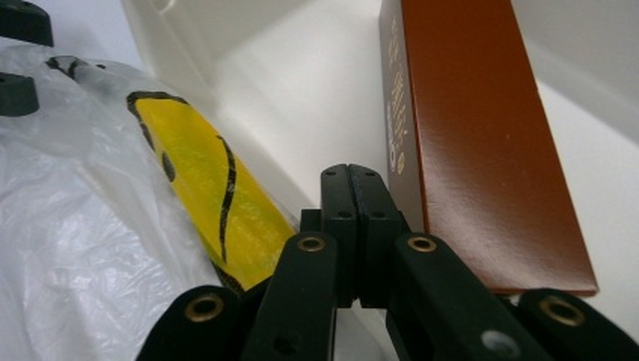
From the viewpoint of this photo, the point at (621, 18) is 6.4 in away.
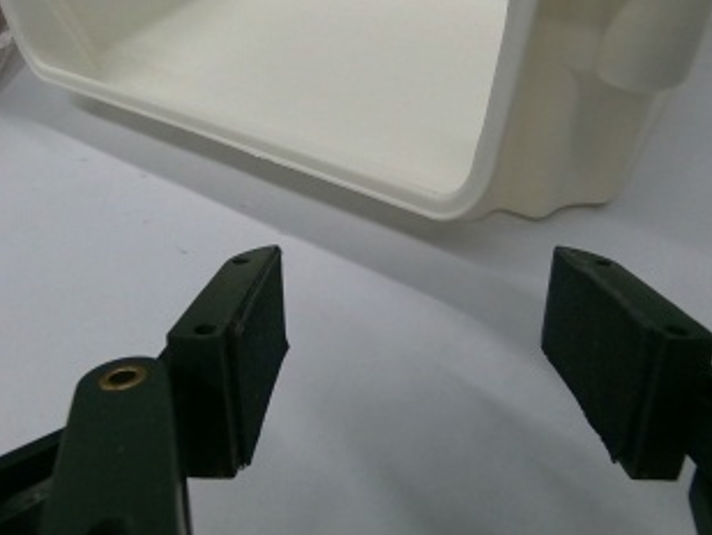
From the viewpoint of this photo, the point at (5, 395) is 5.6 in away.
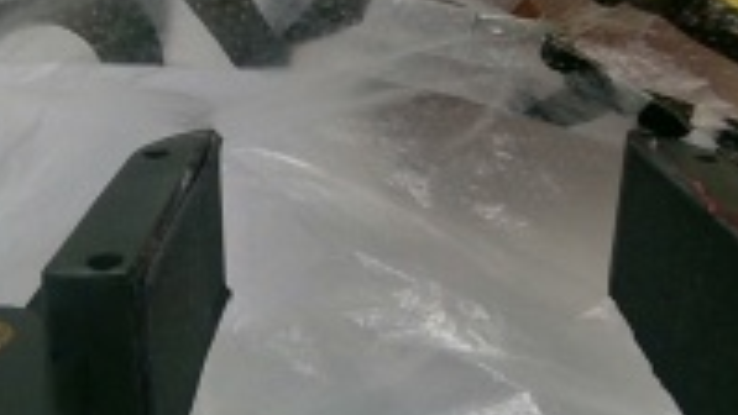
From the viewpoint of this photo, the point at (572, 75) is 6.8 in away.
